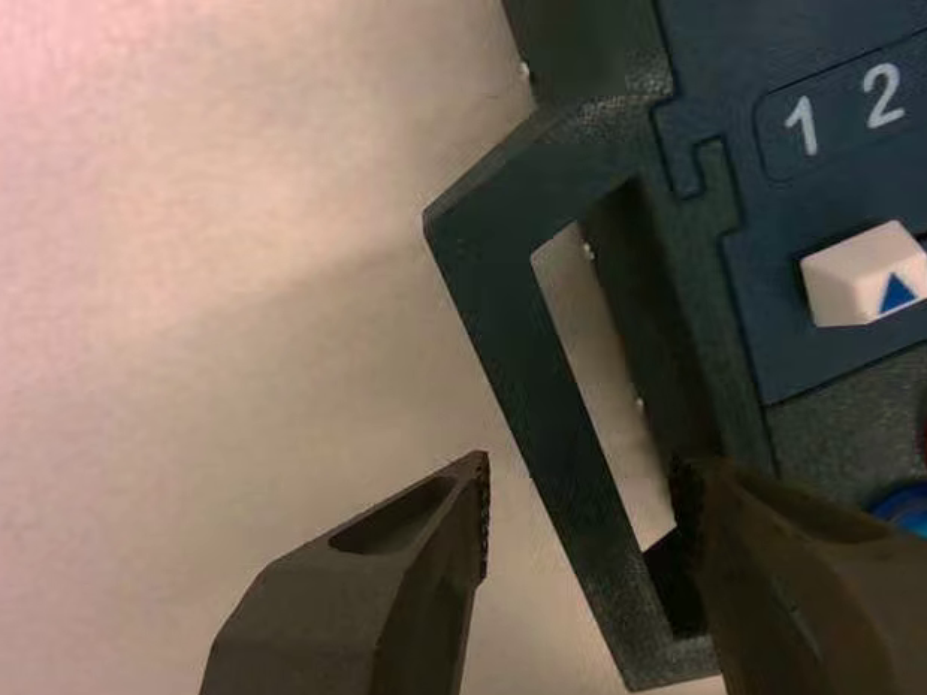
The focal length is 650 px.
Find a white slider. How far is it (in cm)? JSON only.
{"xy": [866, 274], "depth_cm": 10.8}
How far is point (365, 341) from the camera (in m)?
0.202
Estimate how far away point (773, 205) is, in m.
0.115
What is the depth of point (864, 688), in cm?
7.2
